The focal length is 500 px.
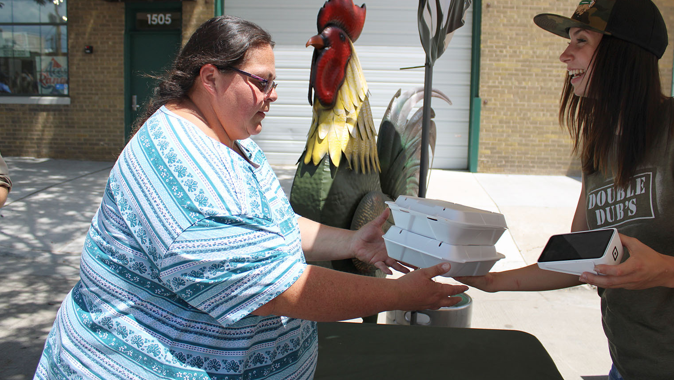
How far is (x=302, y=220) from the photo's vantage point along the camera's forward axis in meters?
2.00

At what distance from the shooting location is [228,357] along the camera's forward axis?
127 cm

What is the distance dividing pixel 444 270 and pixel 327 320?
446mm

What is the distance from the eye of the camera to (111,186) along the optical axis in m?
1.27

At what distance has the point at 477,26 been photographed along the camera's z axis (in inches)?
359

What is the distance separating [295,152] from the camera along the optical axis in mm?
9802

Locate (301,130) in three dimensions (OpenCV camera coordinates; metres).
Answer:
(-0.68, -1.15, 9.67)

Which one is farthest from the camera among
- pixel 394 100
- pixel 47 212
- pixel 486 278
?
pixel 47 212

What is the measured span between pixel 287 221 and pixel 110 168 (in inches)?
342

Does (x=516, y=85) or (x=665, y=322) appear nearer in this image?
(x=665, y=322)

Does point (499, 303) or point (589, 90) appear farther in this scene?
point (499, 303)

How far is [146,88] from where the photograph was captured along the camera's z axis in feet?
31.8

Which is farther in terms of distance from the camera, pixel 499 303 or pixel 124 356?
pixel 499 303

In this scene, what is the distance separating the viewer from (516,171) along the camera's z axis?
9491 millimetres

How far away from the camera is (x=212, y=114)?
4.50ft

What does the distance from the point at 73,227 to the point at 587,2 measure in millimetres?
5892

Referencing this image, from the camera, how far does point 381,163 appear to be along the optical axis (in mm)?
3512

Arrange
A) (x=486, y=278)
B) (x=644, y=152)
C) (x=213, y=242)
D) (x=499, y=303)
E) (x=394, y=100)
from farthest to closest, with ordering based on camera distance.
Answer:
(x=499, y=303) → (x=394, y=100) → (x=486, y=278) → (x=644, y=152) → (x=213, y=242)

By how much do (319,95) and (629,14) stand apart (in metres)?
1.71

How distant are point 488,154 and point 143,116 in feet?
28.2

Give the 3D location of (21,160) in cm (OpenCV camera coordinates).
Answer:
(-606, -57, 967)

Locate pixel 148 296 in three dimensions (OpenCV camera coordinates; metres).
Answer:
(-0.46, 0.26, 1.24)

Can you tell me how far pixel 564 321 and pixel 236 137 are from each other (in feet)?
11.7
